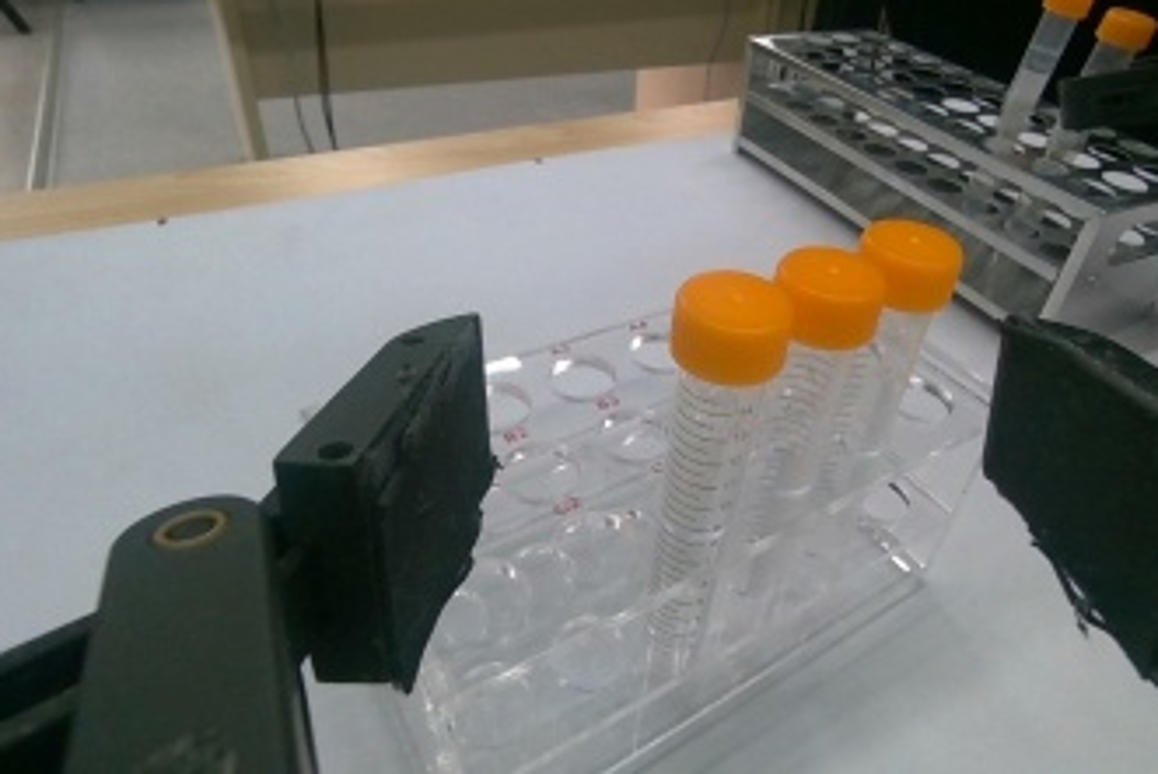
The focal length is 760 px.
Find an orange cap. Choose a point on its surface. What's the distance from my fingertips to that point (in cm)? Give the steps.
Where the fingertips would meet: at (728, 367), depth ≈ 11.2 cm
Orange cap: at (729, 316), depth ≈ 12.6 cm
Ahead = object depth − fingertip depth = 12.6 − 11.2 = 1.4 cm
Right of the fingertips ≈ 0.1 cm
Down from the fingertips ≈ -0.8 cm
Distance = √(ahead² + right² + down²) = √(1.4² + 0.1² + (-0.8)²) = 1.6 cm
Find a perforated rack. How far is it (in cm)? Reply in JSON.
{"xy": [1079, 225], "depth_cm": 30.9}
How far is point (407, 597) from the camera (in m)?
0.07
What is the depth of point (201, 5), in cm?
306.1
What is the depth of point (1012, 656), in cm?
21.9
